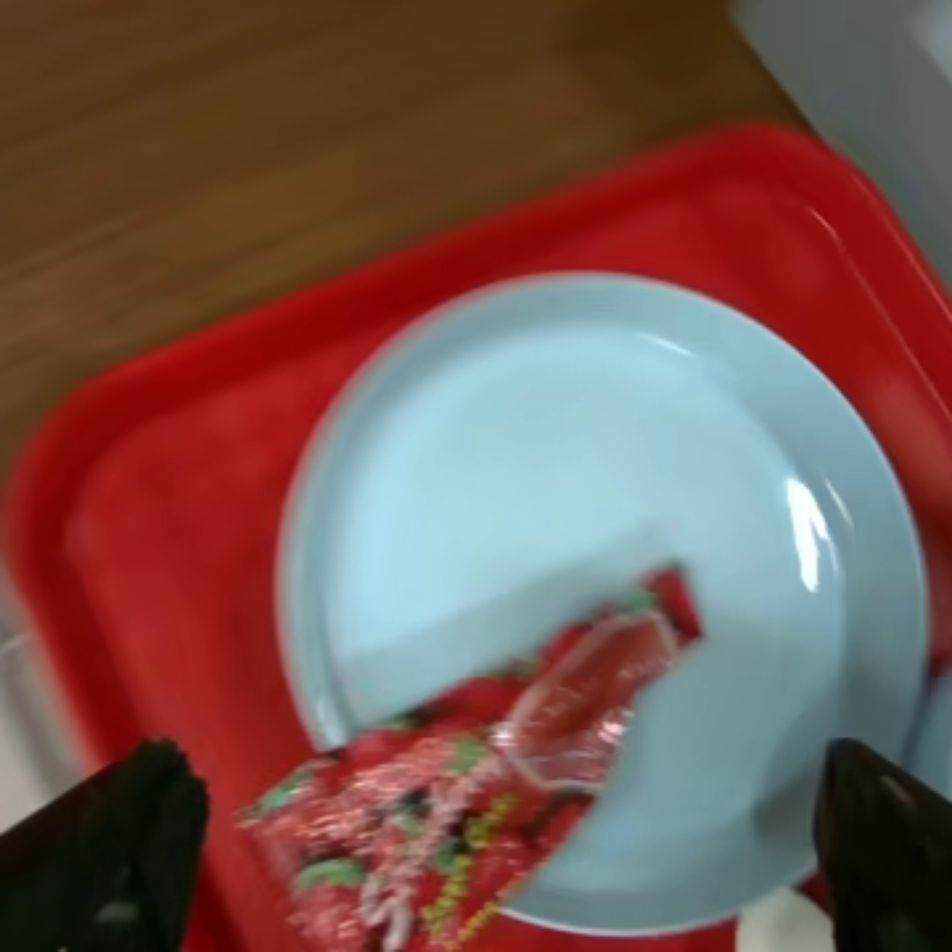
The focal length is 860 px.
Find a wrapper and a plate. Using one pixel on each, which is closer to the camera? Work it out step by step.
Wrapper: pixel (485, 754), depth ≈ 21.8 cm
Plate: pixel (561, 477), depth ≈ 26.6 cm
Depths: 21.8 < 26.6
Closer to the camera: wrapper
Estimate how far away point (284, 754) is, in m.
0.235
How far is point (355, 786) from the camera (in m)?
0.207
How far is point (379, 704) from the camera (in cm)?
24.2
